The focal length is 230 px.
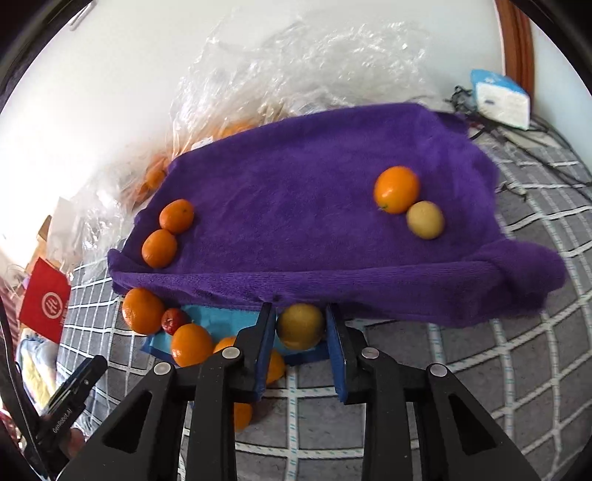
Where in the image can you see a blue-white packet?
(499, 98)

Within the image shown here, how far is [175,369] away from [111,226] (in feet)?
1.163

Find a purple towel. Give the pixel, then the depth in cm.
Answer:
(307, 199), 19.2 cm

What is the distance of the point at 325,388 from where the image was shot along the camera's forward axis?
0.366 ft

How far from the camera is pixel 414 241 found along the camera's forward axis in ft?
0.455

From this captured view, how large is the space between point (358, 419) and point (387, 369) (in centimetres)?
5.8

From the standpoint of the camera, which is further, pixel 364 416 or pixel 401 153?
pixel 401 153

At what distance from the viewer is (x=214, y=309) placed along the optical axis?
0.162m

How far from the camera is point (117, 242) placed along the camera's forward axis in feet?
0.892

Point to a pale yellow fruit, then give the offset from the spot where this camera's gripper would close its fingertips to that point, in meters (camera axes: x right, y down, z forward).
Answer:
[425, 220], offset (0.077, -0.056, -0.003)

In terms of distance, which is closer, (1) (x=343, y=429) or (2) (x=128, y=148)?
(1) (x=343, y=429)

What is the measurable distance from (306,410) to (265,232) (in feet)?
0.447

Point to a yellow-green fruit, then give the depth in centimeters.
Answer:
(300, 326), 10.3 centimeters

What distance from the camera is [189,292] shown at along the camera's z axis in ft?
0.477

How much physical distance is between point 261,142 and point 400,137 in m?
0.162

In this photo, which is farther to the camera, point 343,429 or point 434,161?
point 434,161

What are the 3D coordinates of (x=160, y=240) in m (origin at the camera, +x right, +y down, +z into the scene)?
(-0.136, -0.011, 0.191)

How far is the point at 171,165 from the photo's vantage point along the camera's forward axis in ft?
0.948

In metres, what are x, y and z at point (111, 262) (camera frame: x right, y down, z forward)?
(-0.207, 0.012, 0.185)

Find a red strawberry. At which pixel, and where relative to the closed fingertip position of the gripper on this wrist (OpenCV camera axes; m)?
(173, 320), offset (-0.097, 0.015, 0.019)

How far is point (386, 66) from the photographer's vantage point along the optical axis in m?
0.226

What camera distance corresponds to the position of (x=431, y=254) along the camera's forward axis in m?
0.130

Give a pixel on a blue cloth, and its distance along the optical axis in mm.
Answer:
(222, 322), 155 mm
